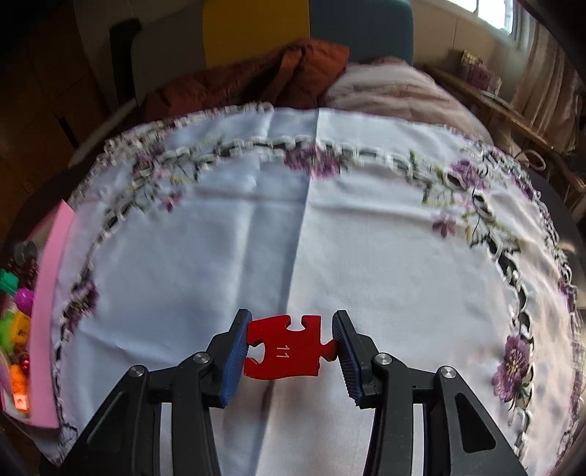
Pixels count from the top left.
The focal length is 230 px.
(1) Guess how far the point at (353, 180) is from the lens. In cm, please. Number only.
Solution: 20.1
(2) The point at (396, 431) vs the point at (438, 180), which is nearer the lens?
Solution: point at (396, 431)
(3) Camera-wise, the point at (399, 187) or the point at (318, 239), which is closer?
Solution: point at (318, 239)
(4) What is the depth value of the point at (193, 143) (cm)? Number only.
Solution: 25.2
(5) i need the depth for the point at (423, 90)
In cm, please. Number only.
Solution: 31.9
